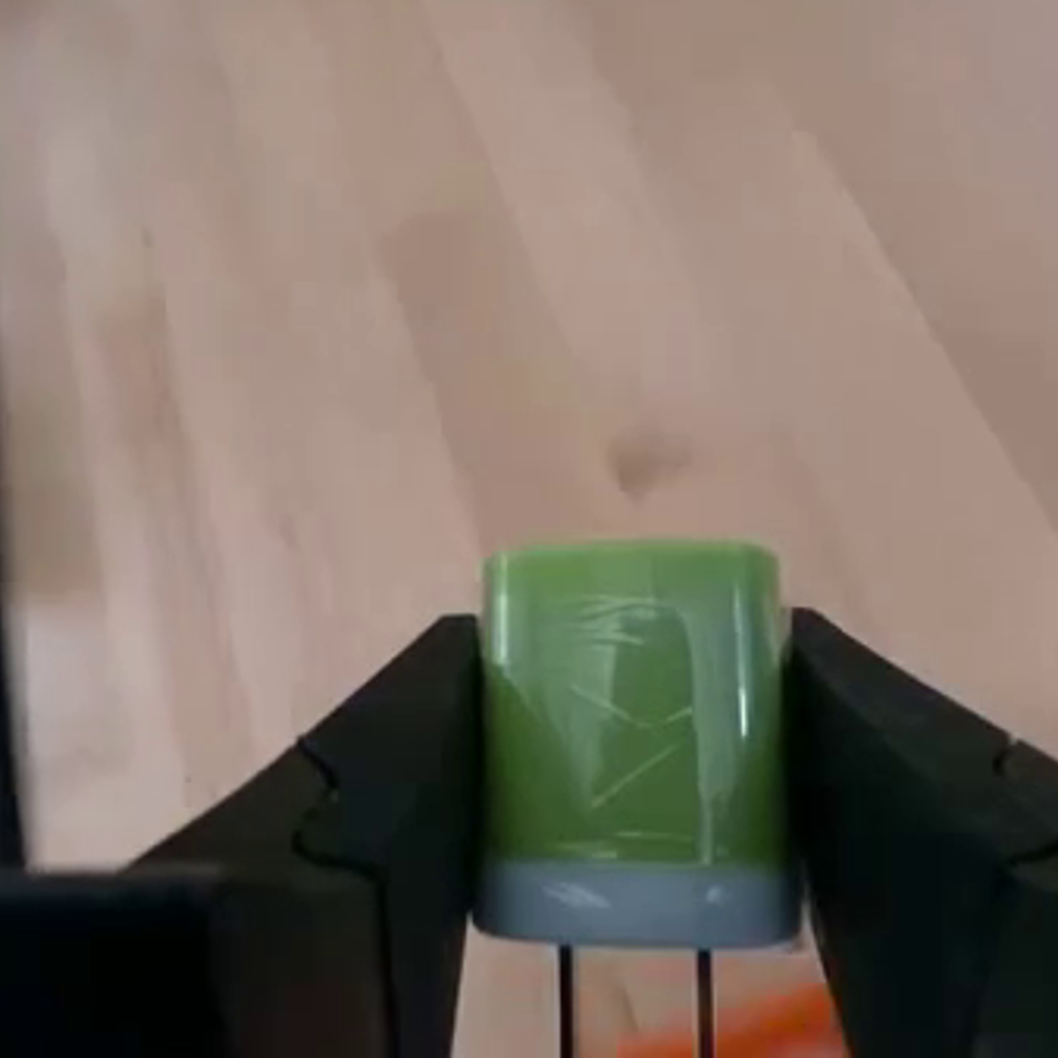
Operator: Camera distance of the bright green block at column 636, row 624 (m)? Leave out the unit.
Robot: 0.086
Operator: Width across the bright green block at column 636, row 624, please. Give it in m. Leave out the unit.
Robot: 0.025
